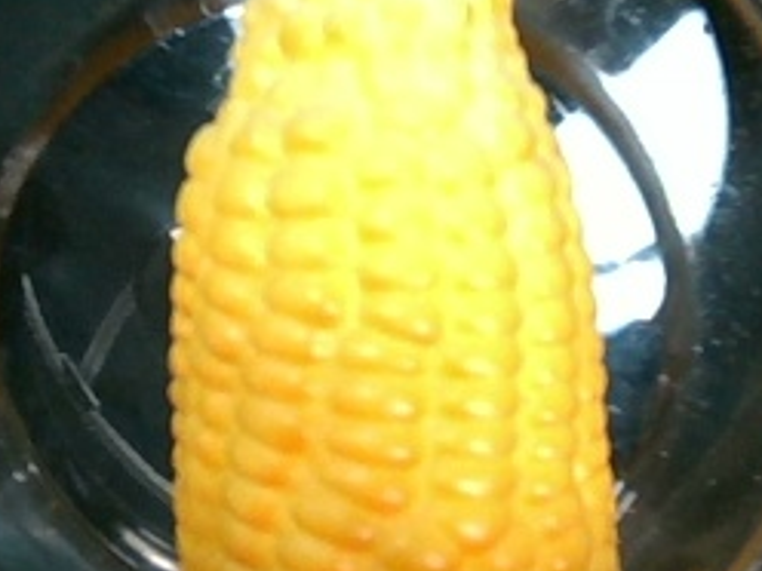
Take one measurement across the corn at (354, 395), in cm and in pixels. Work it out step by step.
True span: about 3.9 cm
Edge pixels: (173, 402), (603, 387)
Span in the image = sqrt((603 - 173)^2 + (402 - 387)^2) = 430 px
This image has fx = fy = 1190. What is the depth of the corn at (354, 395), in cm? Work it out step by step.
Distance from the camera = focal length * true span / span in the image = 1190 * 3.9 / 430 = 10.8 cm
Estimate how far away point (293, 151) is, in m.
0.099
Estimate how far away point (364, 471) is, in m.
0.100
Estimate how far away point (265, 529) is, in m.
0.103
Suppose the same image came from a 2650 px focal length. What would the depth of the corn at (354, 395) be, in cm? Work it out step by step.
Distance from the camera = focal length * true span / span in the image = 2650 * 3.9 / 430 = 24.0 cm
